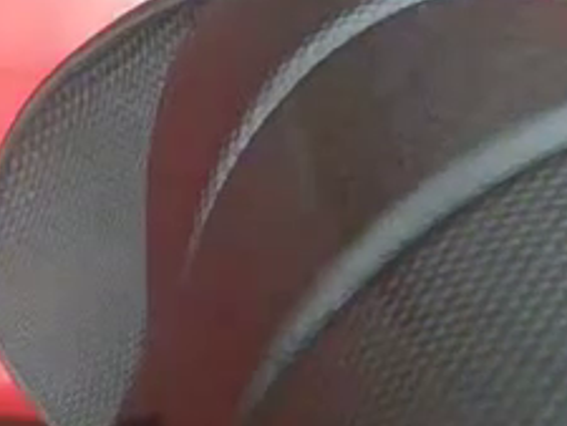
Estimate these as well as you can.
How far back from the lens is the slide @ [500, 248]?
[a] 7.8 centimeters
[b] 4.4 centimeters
a
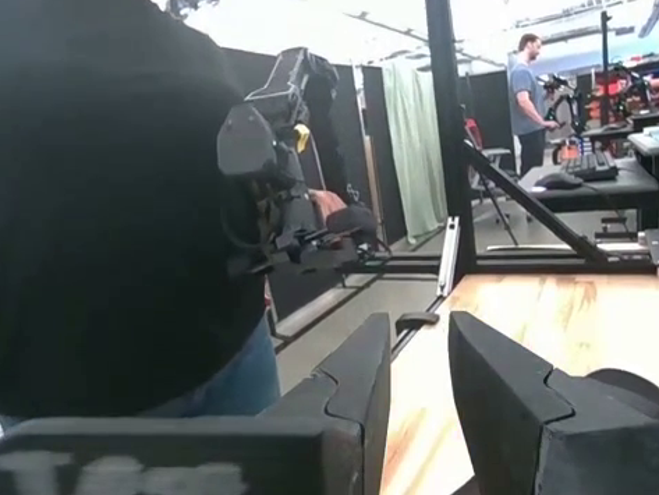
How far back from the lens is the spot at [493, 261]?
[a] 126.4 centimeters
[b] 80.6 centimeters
b
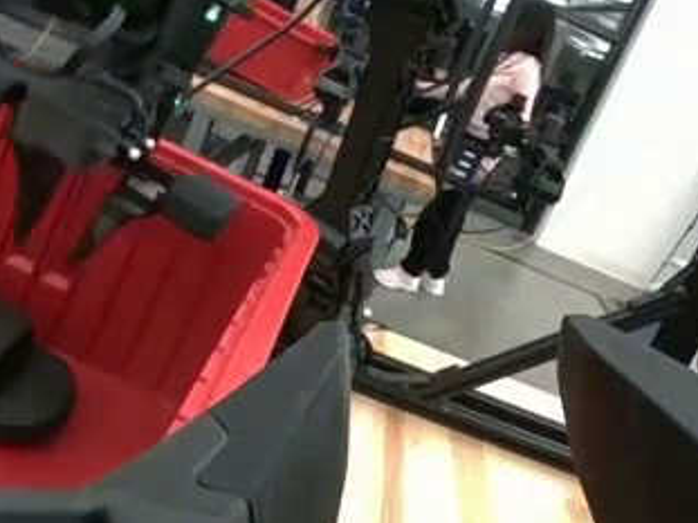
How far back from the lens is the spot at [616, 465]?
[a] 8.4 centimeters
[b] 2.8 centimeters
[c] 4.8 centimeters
a
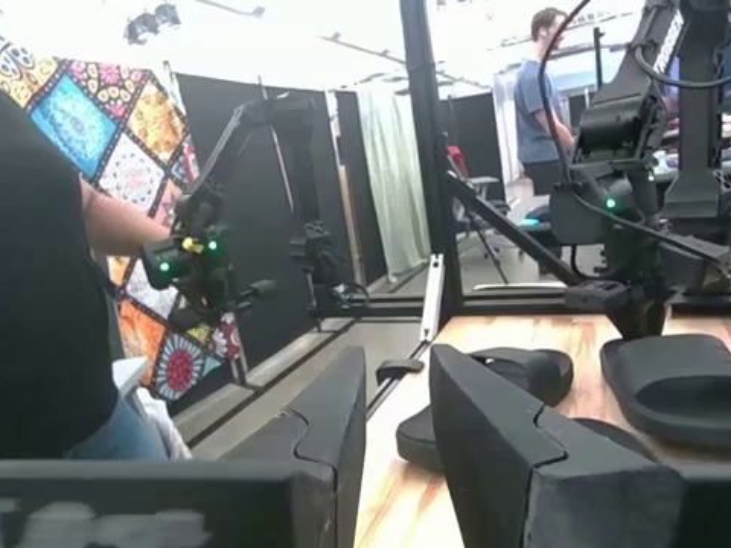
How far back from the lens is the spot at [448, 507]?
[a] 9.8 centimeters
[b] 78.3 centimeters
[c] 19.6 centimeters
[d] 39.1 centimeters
d
